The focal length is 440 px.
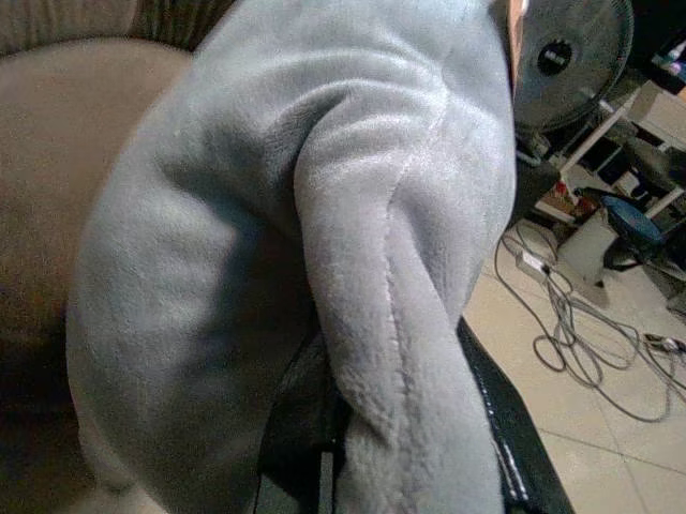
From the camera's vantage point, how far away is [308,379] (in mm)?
65

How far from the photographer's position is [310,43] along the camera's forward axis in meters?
0.110

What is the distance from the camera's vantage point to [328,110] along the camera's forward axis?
0.093 m

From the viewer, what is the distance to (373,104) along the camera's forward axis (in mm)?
91

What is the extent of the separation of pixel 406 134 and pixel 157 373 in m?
0.072

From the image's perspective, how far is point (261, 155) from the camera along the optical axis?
0.095 m

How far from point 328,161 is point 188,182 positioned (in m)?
0.041

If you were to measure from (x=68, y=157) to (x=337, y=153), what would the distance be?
52.4cm

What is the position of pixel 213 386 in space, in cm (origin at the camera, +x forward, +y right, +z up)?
(9.2, -2.8, -2.8)

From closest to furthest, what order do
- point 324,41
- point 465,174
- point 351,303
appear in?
point 351,303
point 465,174
point 324,41

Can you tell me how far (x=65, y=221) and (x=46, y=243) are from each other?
3.2 centimetres

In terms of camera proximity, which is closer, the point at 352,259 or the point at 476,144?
the point at 352,259

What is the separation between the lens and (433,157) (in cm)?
8.2

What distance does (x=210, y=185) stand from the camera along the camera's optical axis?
10.2 centimetres

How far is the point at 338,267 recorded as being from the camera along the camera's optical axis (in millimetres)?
63

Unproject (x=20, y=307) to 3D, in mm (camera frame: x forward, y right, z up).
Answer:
(391, -292, -48)

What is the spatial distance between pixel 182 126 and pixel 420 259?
0.071 m

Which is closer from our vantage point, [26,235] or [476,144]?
[476,144]

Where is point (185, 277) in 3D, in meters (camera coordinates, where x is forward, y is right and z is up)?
(0.098, -0.036, -0.005)

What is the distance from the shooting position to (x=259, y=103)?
0.098 meters

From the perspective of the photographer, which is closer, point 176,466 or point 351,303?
point 351,303

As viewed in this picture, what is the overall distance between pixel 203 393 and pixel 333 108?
0.216 ft

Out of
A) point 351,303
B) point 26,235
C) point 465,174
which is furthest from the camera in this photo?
point 26,235
